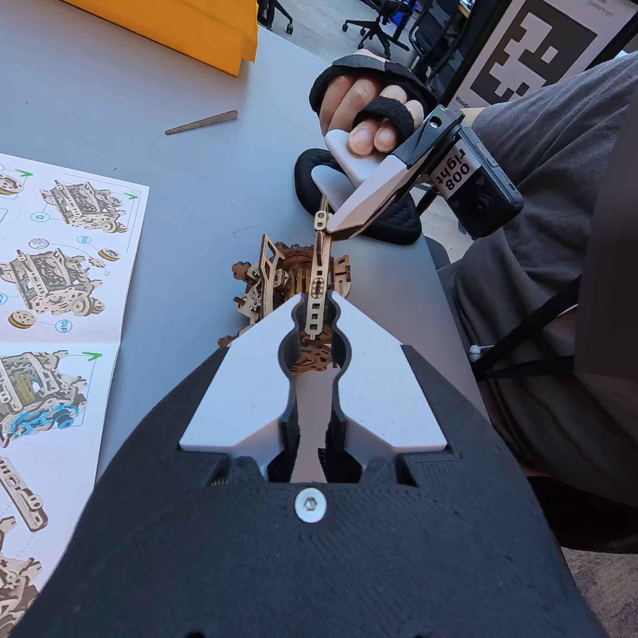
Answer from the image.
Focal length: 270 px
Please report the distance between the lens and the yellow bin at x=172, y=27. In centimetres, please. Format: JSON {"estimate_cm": 33.1}
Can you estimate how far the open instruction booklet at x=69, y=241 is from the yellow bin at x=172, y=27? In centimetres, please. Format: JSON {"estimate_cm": 33.7}
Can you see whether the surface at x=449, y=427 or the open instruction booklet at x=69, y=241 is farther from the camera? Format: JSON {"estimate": "open instruction booklet at x=69, y=241"}
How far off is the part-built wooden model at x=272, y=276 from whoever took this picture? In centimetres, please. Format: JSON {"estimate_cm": 17.0}
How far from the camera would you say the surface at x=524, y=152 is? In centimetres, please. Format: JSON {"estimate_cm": 33.0}
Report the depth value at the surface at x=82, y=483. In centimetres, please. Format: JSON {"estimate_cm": 13.9}
